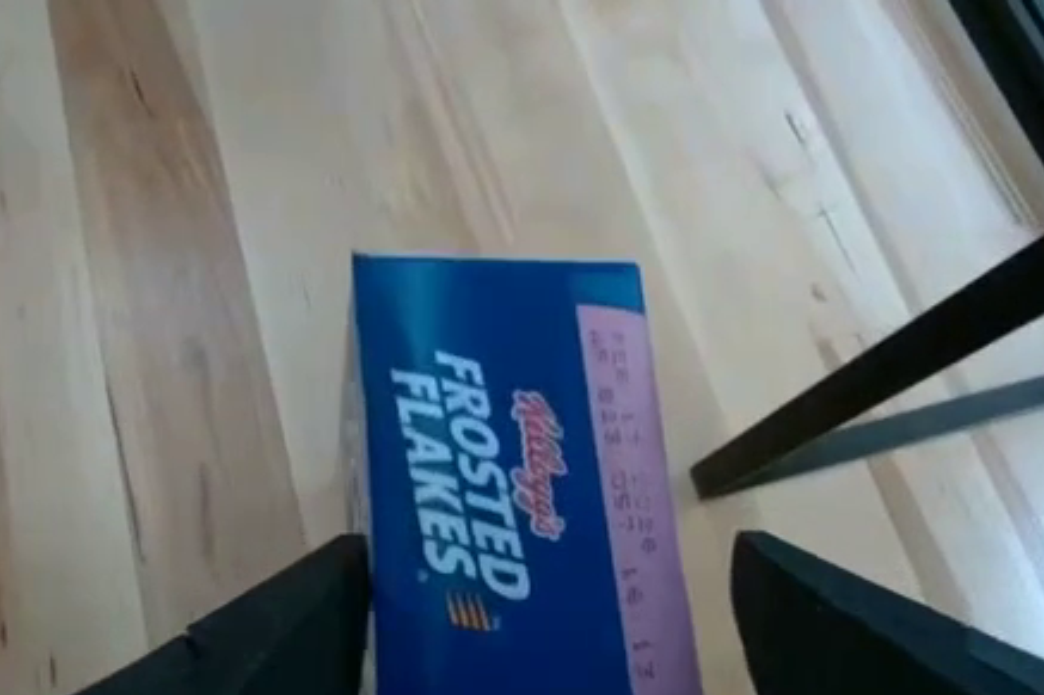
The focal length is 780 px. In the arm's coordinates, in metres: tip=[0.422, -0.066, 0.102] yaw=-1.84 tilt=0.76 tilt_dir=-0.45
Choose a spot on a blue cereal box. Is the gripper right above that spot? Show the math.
Blue cereal box: at (538, 677)
Where the gripper would land: (563, 562)
Error right in the image ≈ -0.008 m
Error up in the image ≈ -0.017 m
Image right, in the arm's axes = (cos(yaw), sin(yaw)) = (cos(-1.84), sin(-1.84)) = (-0.266, -0.964)
Image up, in the arm's axes = (-sin(yaw), cos(yaw)) = (0.964, -0.266)
Move = error right · image right + error up · image up = -0.008 · (-0.266, -0.964) + (-0.017) · (0.964, -0.266) = (-0.014, 0.012) m
New position = tip + move = (0.422, -0.066) + (-0.014, 0.012) = (0.408, -0.054) m
Length of the move = √((-0.014)² + 0.012²) = 0.018 m
Lined up (within 0.02 m)? 0.018 < 0.02, so yes
